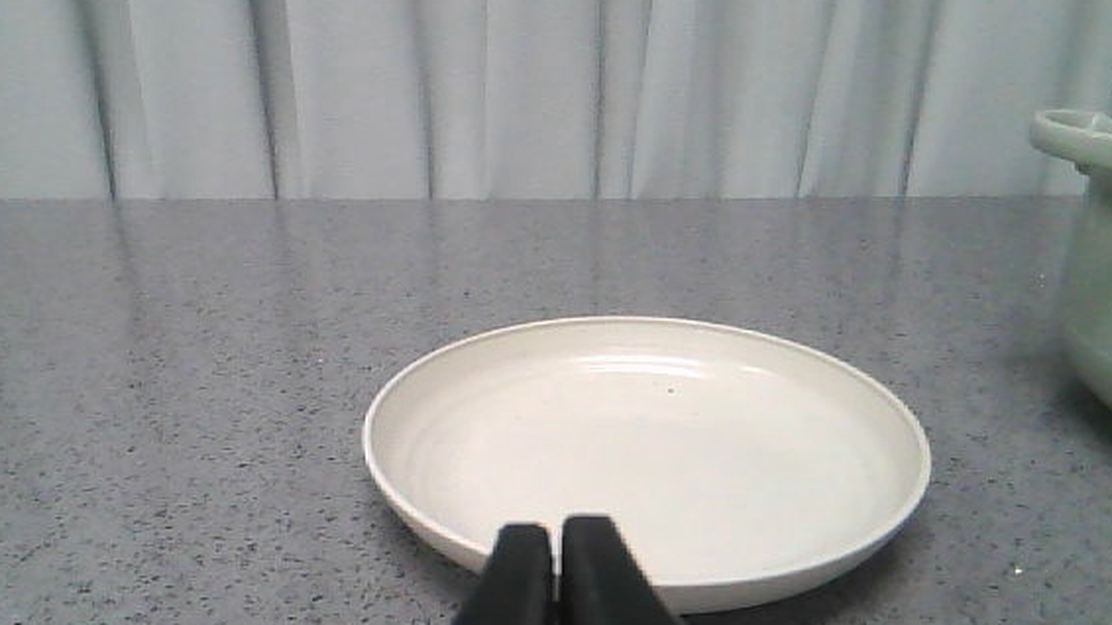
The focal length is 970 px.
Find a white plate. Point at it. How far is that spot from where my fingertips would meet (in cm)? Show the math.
Where the fingertips would meet: pixel (549, 586), depth ≈ 12.0 cm
White plate: pixel (647, 451), depth ≈ 37.1 cm
Forward = object depth - fingertip depth = 37.1 - 12.0 = 25.1 cm
Right of the fingertips ≈ 3.8 cm
Down from the fingertips ≈ 1.1 cm
Total distance = √(forward² + right² + down²) = √(25.1² + 3.8² + 1.1²) = 25.4 cm
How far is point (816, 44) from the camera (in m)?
0.721
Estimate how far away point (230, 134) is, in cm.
72.9
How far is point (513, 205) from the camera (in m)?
0.742
